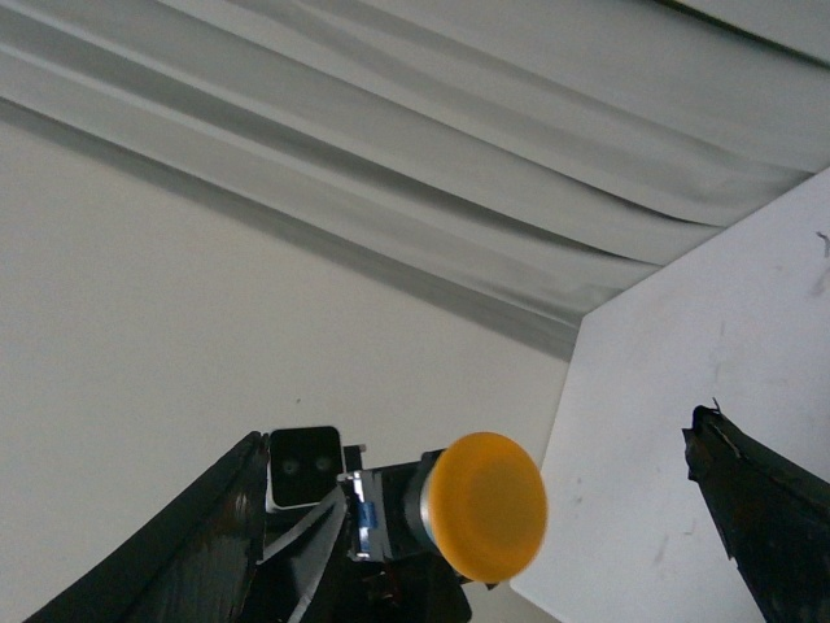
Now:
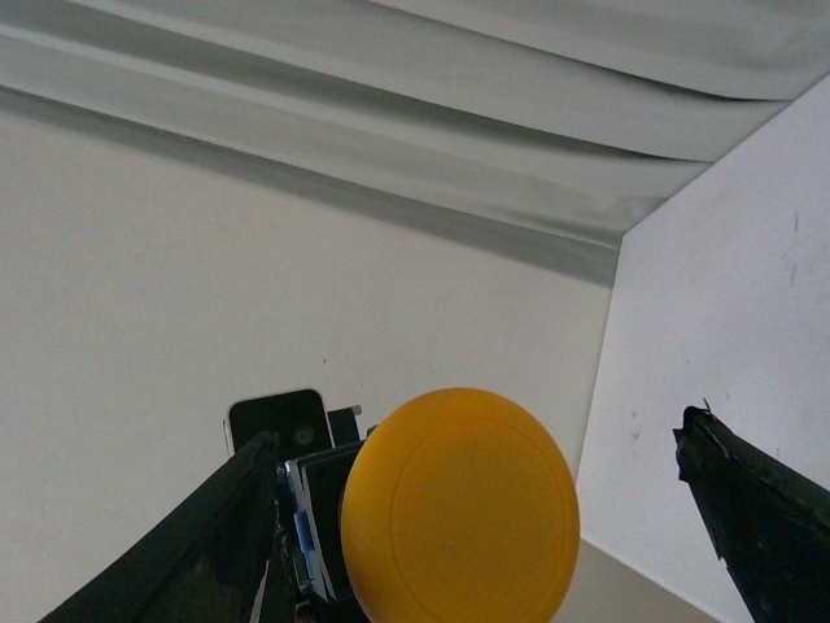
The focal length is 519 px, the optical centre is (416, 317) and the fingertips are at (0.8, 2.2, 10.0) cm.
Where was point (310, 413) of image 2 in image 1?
[329, 446]
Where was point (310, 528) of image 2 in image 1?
[376, 514]
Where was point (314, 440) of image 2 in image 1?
[330, 467]
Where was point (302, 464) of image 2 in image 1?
[376, 471]
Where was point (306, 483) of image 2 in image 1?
[379, 483]
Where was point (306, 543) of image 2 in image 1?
[371, 523]
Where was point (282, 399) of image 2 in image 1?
[307, 432]
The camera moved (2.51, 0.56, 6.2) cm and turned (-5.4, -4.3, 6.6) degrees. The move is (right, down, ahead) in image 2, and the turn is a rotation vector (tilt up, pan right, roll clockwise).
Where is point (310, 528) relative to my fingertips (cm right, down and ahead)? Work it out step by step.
Match in image 1: (376, 514)
Lens distortion: small
With the camera's turn undone = (376, 514) rotated by (5.4, 4.3, -6.6) degrees = (435, 461)
Disparity in x = 435 - 310 = 125 px
Pixels from centre = 435 - 416 = 19 px
Depth = (focal length × move right - pixels from centre × move ahead) / disparity = (519 × 2.51 - 19 × 6.2) / 125 = (1302.69 - 117.8) / 125 = 1184.89 / 125 = 9.5 cm
Right of the camera = (x - centre x) × depth / focal length = (310 - 416) × 9.5 / 519 = -1.9 cm
Down from the camera = (y - centre y) × depth / focal length = (528 - 317) × 9.5 / 519 = 3.9 cm
Offset = (right, down, depth) - fingertips = (-1.9, 3.9, 9.5) - (0.8, 2.2, 10.0) = (-2.7, 1.7, -0.5) cm
If I closed now, would that point be between the fingertips? maybe
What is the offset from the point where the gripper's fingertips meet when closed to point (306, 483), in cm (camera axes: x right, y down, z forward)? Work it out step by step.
Match in image 1: (379, 483)
Lens distortion: small
With the camera's turn undone = (379, 483) rotated by (5.4, 4.3, -6.6) degrees = (434, 431)
Disparity in x = 434 - 306 = 128 px
Pixels from centre = 434 - 416 = 18 px
Depth = (focal length × move right - pixels from centre × move ahead) / disparity = (519 × 2.51 - 18 × 6.2) / 128 = (1302.69 - 111.6) / 128 = 1191.09 / 128 = 9.3 cm
Right of the camera = (x - centre x) × depth / focal length = (306 - 416) × 9.3 / 519 = -2.0 cm
Down from the camera = (y - centre y) × depth / focal length = (483 - 317) × 9.3 / 519 = 3.0 cm
Offset = (right, down, depth) - fingertips = (-2.0, 3.0, 9.3) - (0.8, 2.2, 10.0) = (-2.8, 0.8, -0.7) cm
If I closed now, would that point be between the fingertips? maybe
